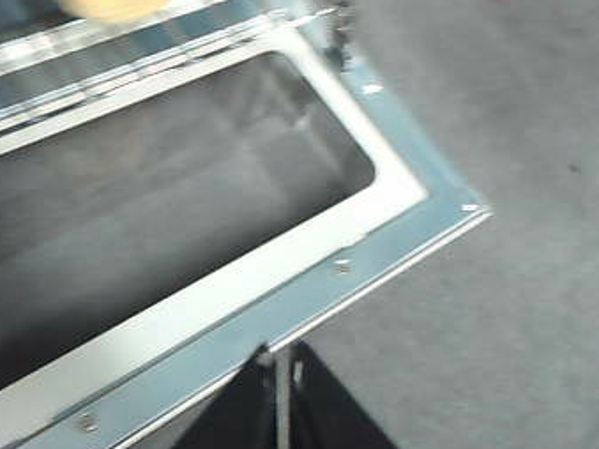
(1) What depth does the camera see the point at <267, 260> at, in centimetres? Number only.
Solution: 33.9
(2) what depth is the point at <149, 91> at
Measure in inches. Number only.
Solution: 15.0
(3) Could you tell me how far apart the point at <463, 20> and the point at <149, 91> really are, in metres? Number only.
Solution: 0.227
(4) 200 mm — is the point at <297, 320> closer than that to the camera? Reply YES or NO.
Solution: NO
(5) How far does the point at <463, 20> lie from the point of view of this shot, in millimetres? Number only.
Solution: 508
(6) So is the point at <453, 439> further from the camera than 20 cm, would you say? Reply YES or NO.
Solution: YES
